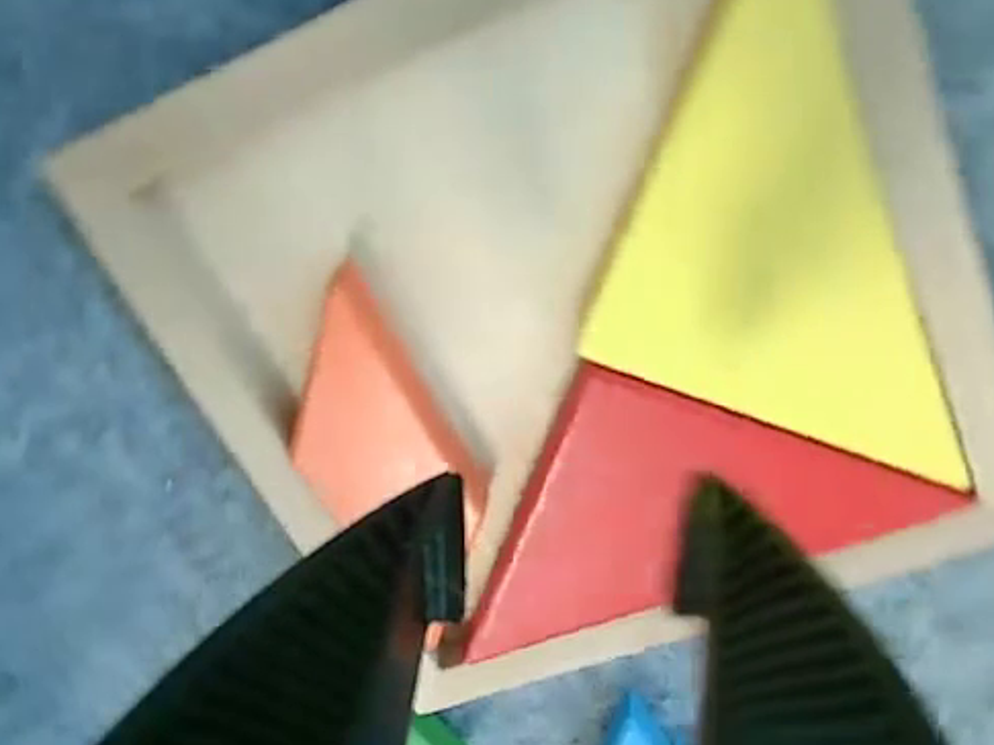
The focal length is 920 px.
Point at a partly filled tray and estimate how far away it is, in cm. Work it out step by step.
Location: (127, 179)
Endpoints: (183, 384), (953, 159)
Span in the image = sqrt((953 - 183)^2 + (384 - 159)^2) = 802 px
Physical span ≈ 12.1 cm
Depth = focal length * physical span / span in the image = 920 * 12.1 / 802 = 13.9 cm
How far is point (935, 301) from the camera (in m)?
0.14
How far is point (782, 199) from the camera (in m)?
0.13
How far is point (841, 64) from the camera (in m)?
0.12
